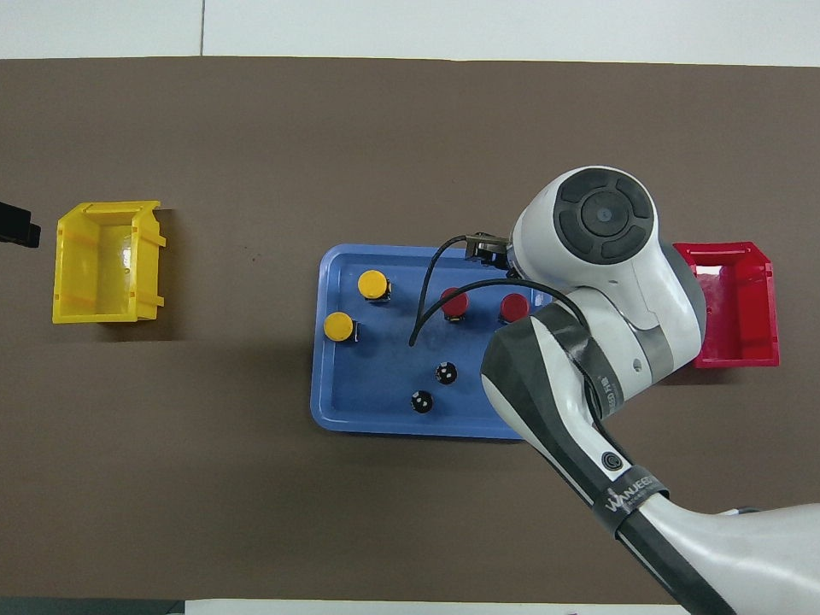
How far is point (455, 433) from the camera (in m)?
0.810
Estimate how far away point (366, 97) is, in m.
0.892
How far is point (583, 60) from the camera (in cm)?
90.3
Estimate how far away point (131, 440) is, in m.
0.837
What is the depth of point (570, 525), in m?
0.819
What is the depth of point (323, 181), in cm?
88.2
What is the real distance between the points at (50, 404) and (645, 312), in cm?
83.6
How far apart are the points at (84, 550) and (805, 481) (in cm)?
101.6
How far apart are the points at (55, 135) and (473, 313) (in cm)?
68.7
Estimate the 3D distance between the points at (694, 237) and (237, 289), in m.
0.682
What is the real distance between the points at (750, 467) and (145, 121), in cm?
102.8
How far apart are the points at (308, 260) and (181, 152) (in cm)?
25.5
